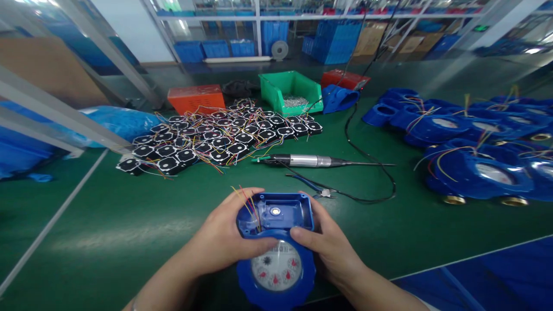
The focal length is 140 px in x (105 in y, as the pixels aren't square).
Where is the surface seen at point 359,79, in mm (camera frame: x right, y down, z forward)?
(337, -382, 517)

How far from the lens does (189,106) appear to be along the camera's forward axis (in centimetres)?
44.9

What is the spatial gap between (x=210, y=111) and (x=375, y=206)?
0.59 m

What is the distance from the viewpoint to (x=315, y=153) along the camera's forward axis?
1.275 feet

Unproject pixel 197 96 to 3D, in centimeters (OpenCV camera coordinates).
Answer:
(-22.9, -24.7, 43.2)

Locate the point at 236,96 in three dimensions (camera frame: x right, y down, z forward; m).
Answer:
(-0.150, -0.356, 0.616)

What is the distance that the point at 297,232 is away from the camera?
6.20 inches

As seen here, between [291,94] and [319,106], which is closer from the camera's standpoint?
[319,106]

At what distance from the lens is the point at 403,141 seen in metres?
0.42

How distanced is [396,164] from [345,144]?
13.8 centimetres

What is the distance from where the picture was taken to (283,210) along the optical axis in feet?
0.75

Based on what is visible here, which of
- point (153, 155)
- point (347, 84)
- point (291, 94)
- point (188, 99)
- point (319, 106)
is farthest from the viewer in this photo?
point (291, 94)

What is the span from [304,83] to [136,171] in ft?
2.06

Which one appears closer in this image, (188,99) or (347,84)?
(188,99)

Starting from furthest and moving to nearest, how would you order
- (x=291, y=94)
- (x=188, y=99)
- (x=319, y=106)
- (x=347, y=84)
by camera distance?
(x=291, y=94) → (x=347, y=84) → (x=319, y=106) → (x=188, y=99)

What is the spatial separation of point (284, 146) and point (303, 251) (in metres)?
0.31

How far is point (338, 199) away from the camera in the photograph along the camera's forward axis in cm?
29.1

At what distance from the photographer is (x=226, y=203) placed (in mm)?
178

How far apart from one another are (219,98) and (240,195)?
0.43m

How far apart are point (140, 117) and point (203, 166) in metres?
0.29

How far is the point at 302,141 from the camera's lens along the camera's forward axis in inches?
16.46

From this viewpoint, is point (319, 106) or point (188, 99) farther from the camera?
point (319, 106)

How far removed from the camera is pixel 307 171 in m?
0.34
